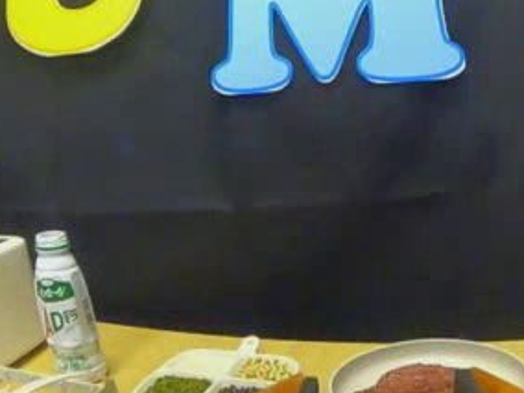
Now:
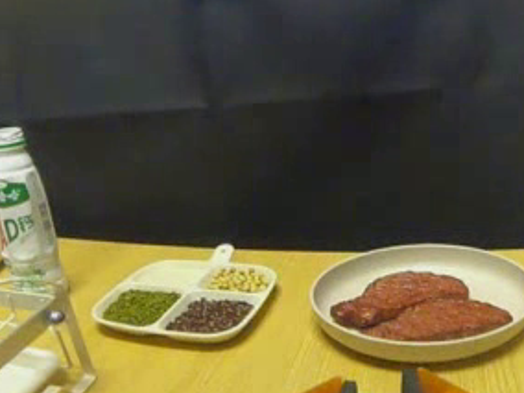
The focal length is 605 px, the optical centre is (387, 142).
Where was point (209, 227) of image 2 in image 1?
[236, 318]
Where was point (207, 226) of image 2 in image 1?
[235, 316]
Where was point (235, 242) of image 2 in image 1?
[260, 333]
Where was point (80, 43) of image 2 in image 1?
[114, 142]
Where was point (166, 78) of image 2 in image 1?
[196, 179]
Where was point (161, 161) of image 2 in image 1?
[191, 255]
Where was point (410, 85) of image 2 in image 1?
[423, 189]
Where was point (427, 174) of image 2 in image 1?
[438, 270]
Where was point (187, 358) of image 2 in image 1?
out of view
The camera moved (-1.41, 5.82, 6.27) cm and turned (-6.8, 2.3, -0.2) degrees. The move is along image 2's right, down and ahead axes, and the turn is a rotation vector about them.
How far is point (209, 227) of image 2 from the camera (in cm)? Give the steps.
Match in image 1: (236, 318)
Lens distortion: too large to triangulate
Depth by eye ≈ 80.1 cm
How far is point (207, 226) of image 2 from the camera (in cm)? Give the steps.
Match in image 1: (235, 316)
Lens distortion: too large to triangulate
Depth by eye ≈ 80.1 cm
